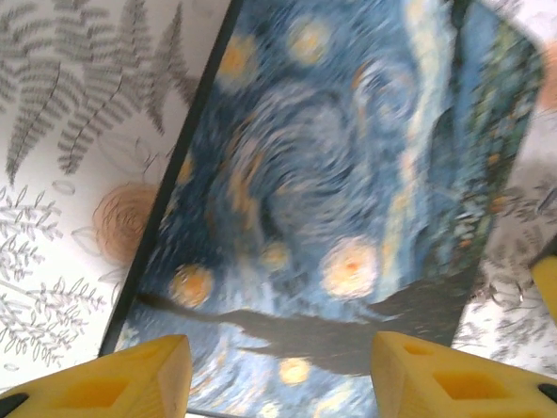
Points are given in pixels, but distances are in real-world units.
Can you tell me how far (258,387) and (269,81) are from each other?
0.324ft

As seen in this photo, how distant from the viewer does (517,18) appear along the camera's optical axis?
243 millimetres

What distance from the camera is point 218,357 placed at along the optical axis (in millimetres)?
115

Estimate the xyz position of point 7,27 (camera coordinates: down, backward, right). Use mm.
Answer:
(-76, -152, -114)

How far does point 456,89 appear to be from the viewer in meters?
0.14

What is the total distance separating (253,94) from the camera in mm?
112

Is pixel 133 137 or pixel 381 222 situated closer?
pixel 381 222

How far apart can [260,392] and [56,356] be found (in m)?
0.11

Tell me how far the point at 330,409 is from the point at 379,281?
0.162 feet

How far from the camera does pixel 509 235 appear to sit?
256 mm

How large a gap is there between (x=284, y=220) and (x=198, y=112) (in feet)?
0.14

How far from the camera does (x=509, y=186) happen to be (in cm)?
25.2

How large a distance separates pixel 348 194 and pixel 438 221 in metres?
0.04

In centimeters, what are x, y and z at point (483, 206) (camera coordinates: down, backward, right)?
(-0.1, -14.7, 8.2)

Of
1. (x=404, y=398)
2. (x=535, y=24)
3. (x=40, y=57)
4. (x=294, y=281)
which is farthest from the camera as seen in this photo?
(x=535, y=24)

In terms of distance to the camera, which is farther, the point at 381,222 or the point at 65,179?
the point at 65,179

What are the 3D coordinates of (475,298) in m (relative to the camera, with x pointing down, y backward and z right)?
(0.062, -0.250, 0.135)

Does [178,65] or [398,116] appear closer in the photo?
[398,116]

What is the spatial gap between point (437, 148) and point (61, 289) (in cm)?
17.2

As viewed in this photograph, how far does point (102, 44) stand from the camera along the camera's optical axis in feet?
0.54

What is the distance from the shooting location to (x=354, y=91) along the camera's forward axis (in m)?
0.12

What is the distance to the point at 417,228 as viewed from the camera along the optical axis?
13.7cm

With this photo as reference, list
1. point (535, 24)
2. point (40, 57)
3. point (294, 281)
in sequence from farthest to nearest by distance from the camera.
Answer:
point (535, 24) → point (40, 57) → point (294, 281)
